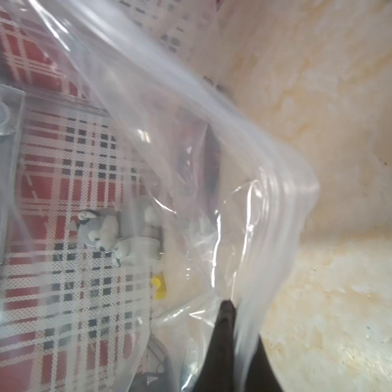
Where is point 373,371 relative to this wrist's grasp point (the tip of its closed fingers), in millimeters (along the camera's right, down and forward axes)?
(132, 89, 69)

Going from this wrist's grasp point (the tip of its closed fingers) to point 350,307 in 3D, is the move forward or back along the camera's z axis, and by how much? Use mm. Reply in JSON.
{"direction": "forward", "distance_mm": 89}

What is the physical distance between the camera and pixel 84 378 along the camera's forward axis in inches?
28.13

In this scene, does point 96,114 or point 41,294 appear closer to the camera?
point 41,294

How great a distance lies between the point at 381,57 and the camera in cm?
16.9

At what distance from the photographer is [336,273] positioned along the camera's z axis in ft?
0.646

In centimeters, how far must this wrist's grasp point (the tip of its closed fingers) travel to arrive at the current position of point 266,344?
24.0

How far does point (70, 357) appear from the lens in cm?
71.3

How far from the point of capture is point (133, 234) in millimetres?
695

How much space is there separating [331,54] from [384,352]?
270 mm

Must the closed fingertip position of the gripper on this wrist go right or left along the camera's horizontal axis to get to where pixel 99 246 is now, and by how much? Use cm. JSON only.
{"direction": "left", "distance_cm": 28.0}

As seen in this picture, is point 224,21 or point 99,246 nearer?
point 224,21

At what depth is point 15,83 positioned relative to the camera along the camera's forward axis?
77.7cm

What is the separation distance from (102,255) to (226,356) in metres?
0.809

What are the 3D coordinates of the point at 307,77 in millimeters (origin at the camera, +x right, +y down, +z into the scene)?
(134, -133, 243)

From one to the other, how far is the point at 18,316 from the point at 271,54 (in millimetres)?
858

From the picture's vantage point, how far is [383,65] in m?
0.168

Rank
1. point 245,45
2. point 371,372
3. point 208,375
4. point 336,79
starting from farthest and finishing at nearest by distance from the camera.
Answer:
point 245,45 > point 336,79 > point 371,372 > point 208,375

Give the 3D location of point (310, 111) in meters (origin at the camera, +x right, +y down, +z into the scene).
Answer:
(0.134, -0.091, 0.235)

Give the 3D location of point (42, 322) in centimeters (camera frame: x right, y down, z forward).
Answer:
(-42.3, 33.4, 70.6)

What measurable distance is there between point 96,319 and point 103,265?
0.493 feet

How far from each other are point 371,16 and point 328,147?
0.382 ft

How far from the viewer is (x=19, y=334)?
0.683 meters

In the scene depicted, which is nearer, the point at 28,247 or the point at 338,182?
the point at 338,182

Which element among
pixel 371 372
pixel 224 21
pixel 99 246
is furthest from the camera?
pixel 99 246

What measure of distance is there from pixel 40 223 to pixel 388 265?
86.0 centimetres

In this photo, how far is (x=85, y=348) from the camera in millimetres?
730
